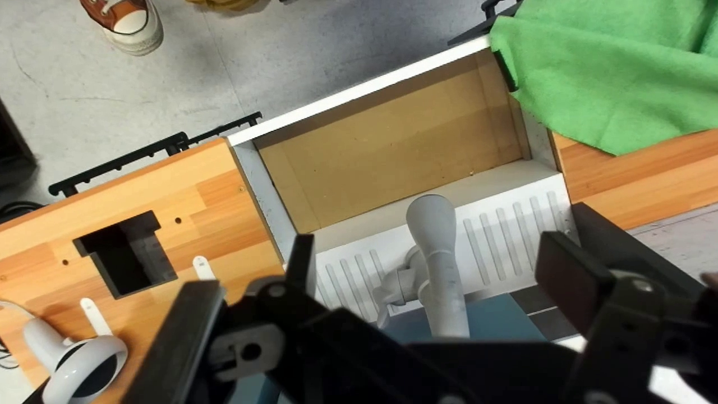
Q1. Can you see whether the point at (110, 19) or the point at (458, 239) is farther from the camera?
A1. point at (110, 19)

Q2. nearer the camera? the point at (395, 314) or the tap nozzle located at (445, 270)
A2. tap nozzle located at (445, 270)

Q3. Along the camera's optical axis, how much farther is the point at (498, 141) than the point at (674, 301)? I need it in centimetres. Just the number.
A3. 40.8

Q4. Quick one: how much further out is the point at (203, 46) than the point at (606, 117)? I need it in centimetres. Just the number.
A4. 58.5

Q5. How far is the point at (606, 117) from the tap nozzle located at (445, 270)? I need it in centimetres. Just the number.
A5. 27.4

